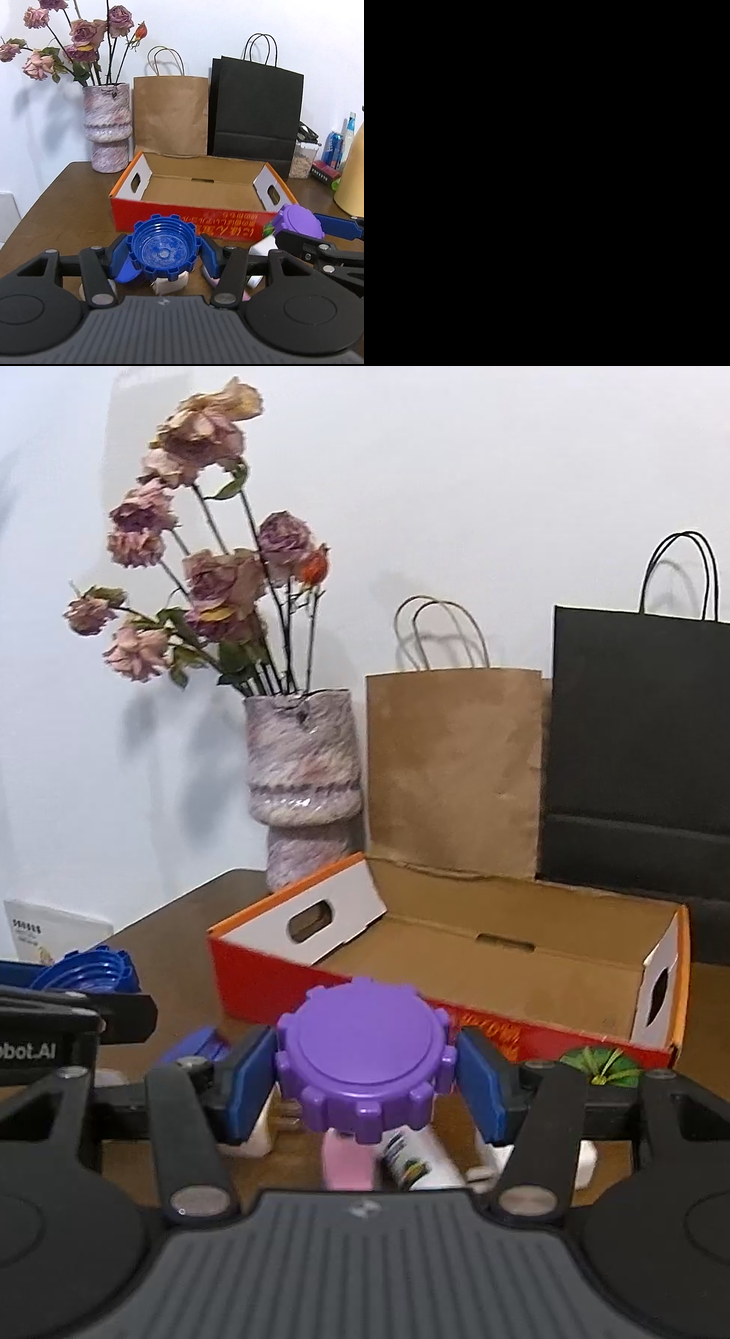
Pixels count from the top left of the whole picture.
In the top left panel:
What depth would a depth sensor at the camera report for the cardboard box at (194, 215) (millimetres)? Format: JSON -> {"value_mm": 316}
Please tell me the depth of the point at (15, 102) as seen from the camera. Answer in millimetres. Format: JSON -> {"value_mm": 507}
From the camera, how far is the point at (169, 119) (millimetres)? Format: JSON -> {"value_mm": 531}
